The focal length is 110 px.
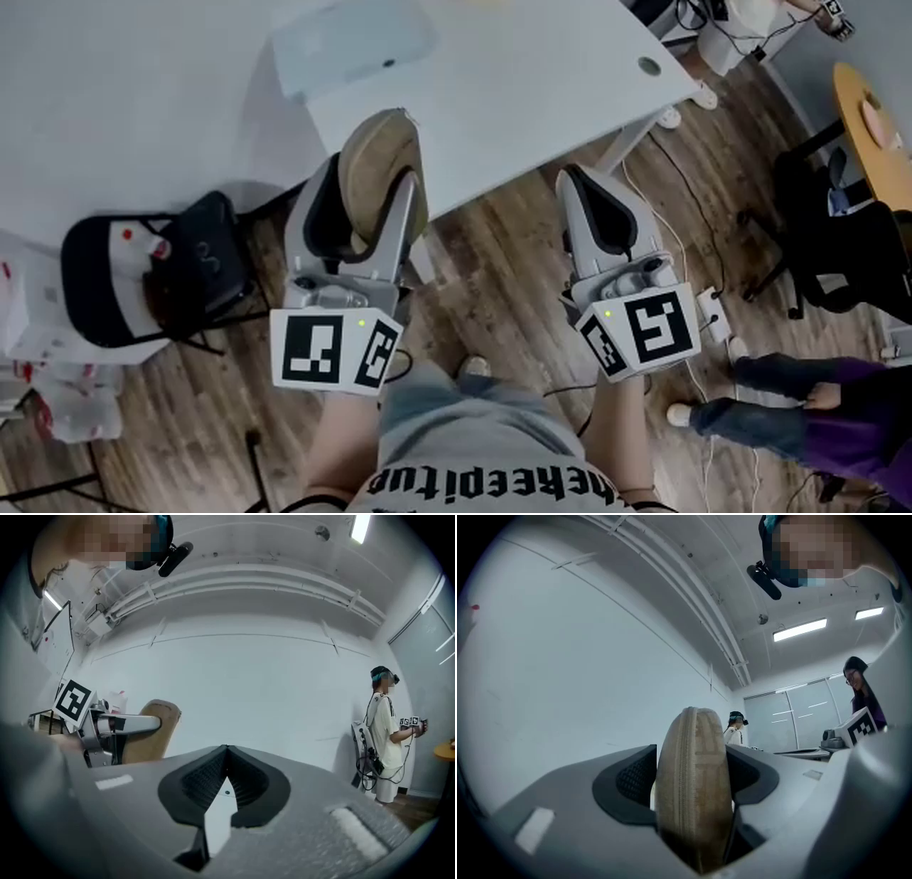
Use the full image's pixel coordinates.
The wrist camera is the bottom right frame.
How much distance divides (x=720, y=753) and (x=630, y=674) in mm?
812

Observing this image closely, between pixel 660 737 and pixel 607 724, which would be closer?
pixel 607 724

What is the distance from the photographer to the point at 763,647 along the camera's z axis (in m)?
2.348

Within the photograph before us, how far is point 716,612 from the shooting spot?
118.5 centimetres

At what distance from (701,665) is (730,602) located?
5.012 ft

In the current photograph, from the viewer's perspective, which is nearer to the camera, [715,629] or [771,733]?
[715,629]

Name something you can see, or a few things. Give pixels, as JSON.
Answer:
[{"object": "case", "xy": [695, 793]}]

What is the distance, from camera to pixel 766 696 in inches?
87.79

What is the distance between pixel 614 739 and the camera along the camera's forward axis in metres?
0.560

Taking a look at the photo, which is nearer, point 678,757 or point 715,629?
point 678,757

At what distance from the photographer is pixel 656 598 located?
116.3 cm

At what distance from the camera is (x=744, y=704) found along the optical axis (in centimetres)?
252.6

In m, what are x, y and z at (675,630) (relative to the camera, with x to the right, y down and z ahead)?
(-0.150, -0.919, 1.367)

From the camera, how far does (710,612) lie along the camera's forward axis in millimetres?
1226

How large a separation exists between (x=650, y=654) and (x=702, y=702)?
913 millimetres

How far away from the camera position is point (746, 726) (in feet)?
7.671

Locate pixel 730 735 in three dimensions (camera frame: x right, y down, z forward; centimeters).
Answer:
(49.8, 43.7, 108.8)

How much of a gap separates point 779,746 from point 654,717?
2.582m
